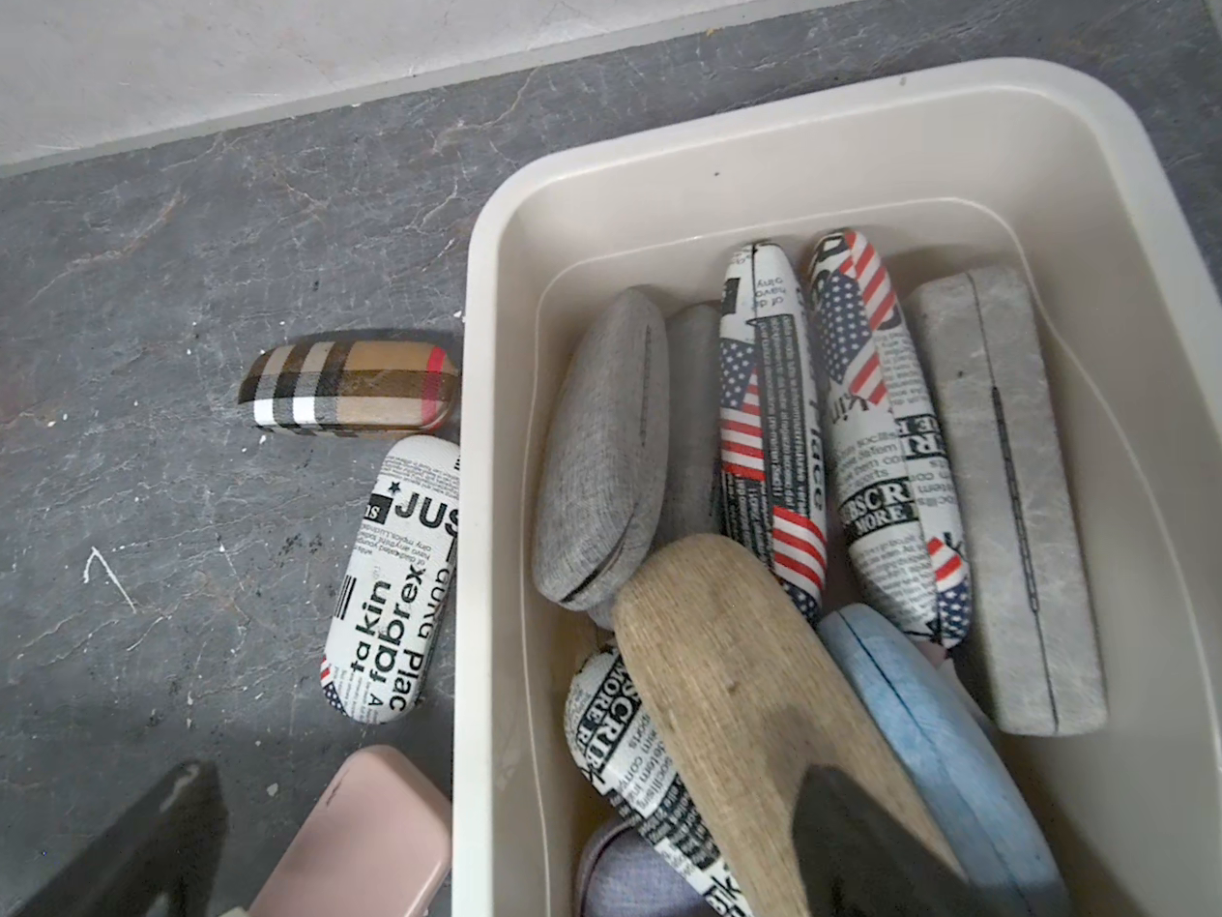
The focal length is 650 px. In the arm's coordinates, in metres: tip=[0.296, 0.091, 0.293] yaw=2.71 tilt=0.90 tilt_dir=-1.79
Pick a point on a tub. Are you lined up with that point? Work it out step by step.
Tub: at (1190, 606)
Where the gripper would land if lowered vertically: (629, 754)
Error right in the image: about 0.165 m
Error up in the image: about 0.040 m
Image right, in the arm's axes = (cos(yaw), sin(yaw)) = (cos(2.71), sin(2.71)) = (-0.908, 0.418)
Image up, in the arm's axes = (-sin(yaw), cos(yaw)) = (-0.418, -0.908)
Move = error right * image right + error up * image up = 0.165 * (-0.908, 0.418) + 0.040 * (-0.418, -0.908) = (-0.167, 0.033) m
Target = tip + move = (0.296, 0.091) + (-0.167, 0.033) = (0.129, 0.124) m
Distance to move = sqrt((-0.167)^2 + 0.033^2) = 0.170 m
Lined up (within 0.02 m)? 0.170 >= 0.02, so no
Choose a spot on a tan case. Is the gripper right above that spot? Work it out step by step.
Tan case: at (739, 696)
Where the gripper would land if lowered vertically: (629, 754)
Error right in the image: about 0.036 m
Error up in the image: about 0.017 m
Image right, in the arm's axes = (cos(yaw), sin(yaw)) = (cos(2.71), sin(2.71)) = (-0.908, 0.418)
Image up, in the arm's axes = (-sin(yaw), cos(yaw)) = (-0.418, -0.908)
Move = error right * image right + error up * image up = 0.036 * (-0.908, 0.418) + 0.017 * (-0.418, -0.908) = (-0.040, 0.000) m
Target = tip + move = (0.296, 0.091) + (-0.040, 0.000) = (0.256, 0.091) m
Distance to move = sqrt((-0.040)^2 + 0.000^2) = 0.040 m
Lined up (within 0.02 m)? 0.040 >= 0.02, so no
